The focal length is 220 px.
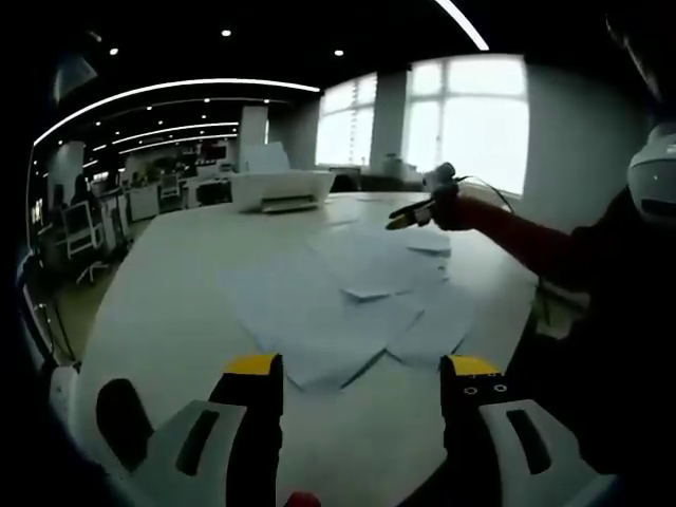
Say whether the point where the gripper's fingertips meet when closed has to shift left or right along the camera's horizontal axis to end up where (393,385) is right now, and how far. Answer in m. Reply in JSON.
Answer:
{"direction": "right", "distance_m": 0.037}

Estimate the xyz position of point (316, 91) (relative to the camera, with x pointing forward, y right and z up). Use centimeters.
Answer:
(375.2, -87.1, 344.1)

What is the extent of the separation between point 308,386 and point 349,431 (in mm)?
59

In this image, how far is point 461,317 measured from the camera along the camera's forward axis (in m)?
0.292

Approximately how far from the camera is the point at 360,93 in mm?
3258

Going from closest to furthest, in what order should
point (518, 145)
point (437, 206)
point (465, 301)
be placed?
point (465, 301)
point (437, 206)
point (518, 145)

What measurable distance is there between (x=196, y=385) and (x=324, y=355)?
142 mm

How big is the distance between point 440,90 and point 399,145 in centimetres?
103.4

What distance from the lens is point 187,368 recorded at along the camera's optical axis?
158mm

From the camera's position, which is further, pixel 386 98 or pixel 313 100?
pixel 313 100

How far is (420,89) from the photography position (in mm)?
2420

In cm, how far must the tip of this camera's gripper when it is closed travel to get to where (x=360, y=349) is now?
11.8

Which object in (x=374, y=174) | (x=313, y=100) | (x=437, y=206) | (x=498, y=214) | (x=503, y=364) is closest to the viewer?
(x=503, y=364)

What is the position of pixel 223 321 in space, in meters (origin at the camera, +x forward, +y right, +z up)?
(0.238, -0.171, -0.087)

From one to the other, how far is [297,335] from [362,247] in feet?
1.016

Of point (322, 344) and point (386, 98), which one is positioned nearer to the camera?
point (322, 344)

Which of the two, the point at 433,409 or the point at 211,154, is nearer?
the point at 433,409

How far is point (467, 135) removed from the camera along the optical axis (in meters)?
2.153

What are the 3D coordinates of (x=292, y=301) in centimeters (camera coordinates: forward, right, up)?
(30.1, -9.2, -6.7)

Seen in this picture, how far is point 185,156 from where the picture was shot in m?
4.514

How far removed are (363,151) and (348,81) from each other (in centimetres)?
166.6

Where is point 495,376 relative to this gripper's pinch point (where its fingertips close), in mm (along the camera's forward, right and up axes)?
(-50, 65, -5)

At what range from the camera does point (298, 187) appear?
89.2 centimetres

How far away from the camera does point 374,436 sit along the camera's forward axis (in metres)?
0.135

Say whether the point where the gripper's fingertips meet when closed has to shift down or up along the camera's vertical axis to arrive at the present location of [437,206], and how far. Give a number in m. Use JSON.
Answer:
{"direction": "up", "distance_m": 0.154}

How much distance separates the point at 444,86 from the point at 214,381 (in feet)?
10.895

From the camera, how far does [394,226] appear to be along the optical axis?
1.531 feet
